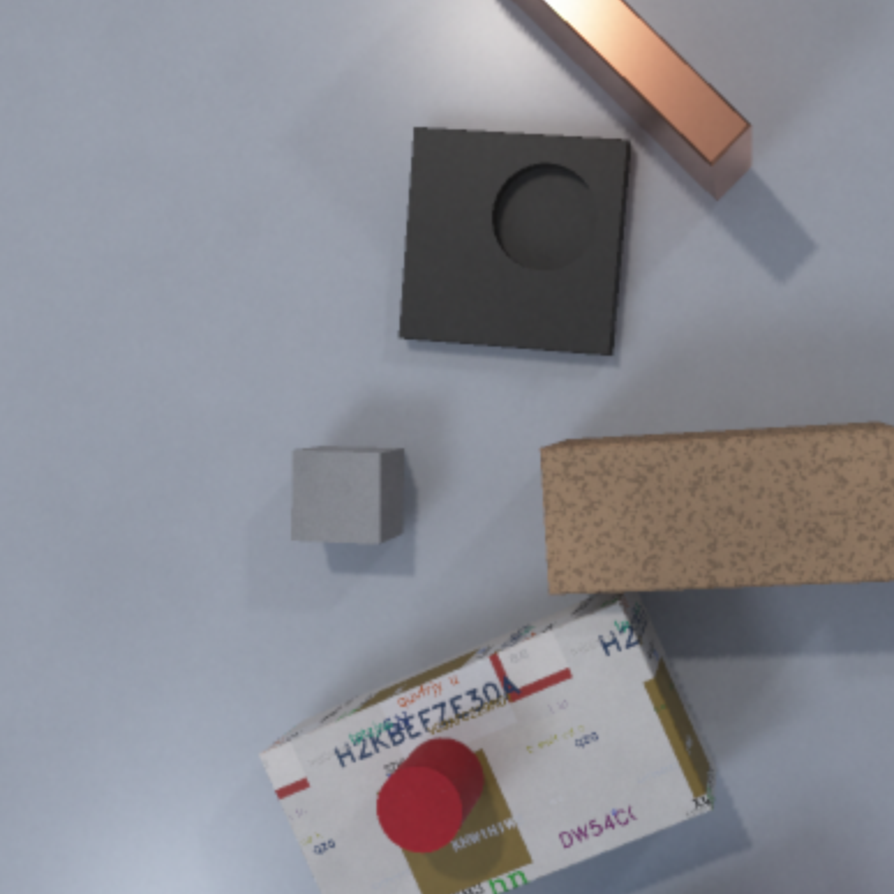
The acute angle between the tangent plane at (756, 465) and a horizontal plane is 0°.
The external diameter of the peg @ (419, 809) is 2.3cm.
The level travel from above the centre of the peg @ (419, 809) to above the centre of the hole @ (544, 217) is 16.1cm.
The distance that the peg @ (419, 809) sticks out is 2.8cm.
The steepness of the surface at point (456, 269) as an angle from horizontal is 0°.
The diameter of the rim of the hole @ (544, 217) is 3.1cm.
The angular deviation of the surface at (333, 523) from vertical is 90°.
